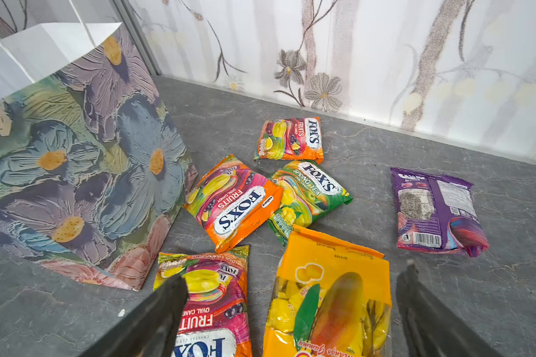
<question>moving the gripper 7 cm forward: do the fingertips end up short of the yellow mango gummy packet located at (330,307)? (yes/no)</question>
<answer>yes</answer>
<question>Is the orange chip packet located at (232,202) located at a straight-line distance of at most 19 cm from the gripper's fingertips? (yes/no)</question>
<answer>no</answer>
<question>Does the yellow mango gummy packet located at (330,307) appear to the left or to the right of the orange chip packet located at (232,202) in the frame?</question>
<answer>right</answer>
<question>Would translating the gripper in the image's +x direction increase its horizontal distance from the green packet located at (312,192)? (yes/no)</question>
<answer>no</answer>
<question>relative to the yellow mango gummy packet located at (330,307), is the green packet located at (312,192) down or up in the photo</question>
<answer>up</answer>
